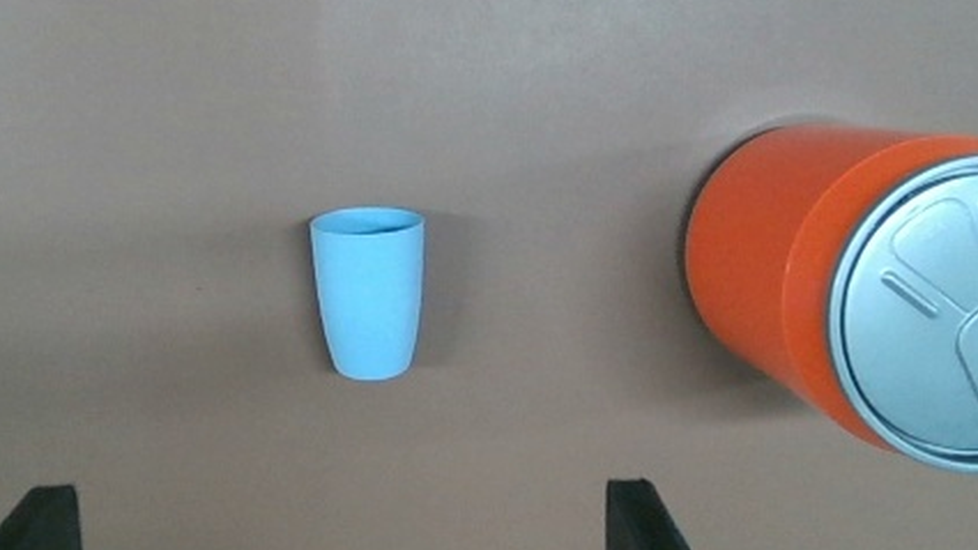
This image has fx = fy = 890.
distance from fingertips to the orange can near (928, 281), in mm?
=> 400 mm
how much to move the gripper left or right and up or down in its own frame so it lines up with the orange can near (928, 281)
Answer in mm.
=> right 281 mm, then down 30 mm
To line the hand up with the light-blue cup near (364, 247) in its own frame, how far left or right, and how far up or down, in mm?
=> left 11 mm, then down 39 mm
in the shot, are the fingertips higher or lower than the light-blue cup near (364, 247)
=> lower
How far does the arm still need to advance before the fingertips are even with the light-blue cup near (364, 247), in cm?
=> 42.2 cm
